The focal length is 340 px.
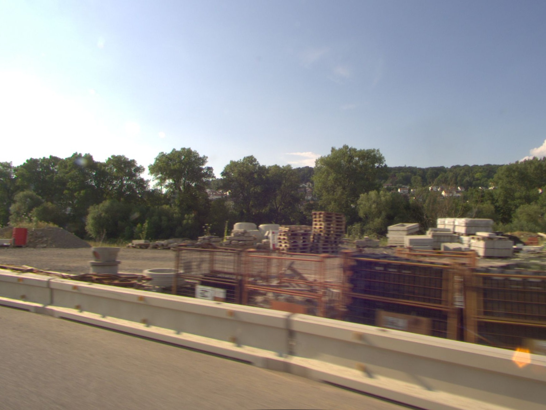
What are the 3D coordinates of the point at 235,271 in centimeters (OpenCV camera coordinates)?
(-105, 182, 961)

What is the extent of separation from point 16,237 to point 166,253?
10300 millimetres

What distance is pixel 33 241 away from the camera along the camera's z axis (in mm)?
18232

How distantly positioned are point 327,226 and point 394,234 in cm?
469

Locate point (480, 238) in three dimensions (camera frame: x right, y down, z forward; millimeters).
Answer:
(8886, 1371, 13871)

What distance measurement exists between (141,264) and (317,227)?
7.36 meters

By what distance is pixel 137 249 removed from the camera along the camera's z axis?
15291 millimetres

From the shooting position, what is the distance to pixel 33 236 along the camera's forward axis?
19.4 metres

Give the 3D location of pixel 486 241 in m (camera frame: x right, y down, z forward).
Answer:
(8.99, 1.46, 13.65)

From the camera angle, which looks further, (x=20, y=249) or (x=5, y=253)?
(x=20, y=249)

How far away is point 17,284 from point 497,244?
1569 centimetres

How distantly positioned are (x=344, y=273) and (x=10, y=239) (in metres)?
18.7

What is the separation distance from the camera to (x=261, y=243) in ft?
57.1

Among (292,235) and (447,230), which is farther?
(447,230)

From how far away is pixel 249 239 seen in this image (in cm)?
1496

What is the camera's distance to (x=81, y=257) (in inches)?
487

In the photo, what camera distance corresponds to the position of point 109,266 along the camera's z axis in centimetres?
753

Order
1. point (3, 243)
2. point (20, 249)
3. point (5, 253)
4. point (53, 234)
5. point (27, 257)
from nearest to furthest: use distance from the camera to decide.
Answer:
point (27, 257) → point (5, 253) → point (20, 249) → point (3, 243) → point (53, 234)

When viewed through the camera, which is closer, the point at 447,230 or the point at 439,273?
the point at 439,273

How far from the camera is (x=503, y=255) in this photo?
13555 mm

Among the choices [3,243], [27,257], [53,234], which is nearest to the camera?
[27,257]

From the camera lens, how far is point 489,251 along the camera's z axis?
13.6 m

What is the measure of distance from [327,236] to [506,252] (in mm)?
7463
